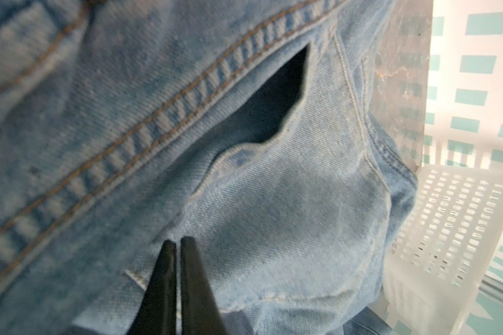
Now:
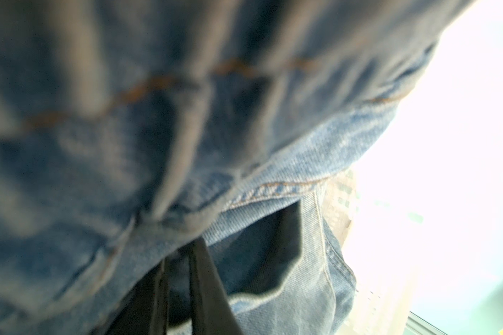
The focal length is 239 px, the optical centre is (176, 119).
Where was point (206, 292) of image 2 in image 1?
on the gripper
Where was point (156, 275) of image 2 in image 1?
on the gripper
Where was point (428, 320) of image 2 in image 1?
out of view
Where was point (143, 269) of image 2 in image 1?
moved
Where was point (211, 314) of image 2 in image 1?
on the gripper
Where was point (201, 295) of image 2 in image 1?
on the gripper
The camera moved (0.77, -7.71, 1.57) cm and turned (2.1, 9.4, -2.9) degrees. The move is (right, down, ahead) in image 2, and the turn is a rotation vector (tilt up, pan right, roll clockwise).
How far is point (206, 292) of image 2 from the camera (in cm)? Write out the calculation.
Match in image 1: it moves with the camera, so can't triangulate
Depth by eye ≈ 6.7 cm
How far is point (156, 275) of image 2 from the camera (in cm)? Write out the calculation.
Match in image 1: it moves with the camera, so can't triangulate
Depth by eye ≈ 7.4 cm
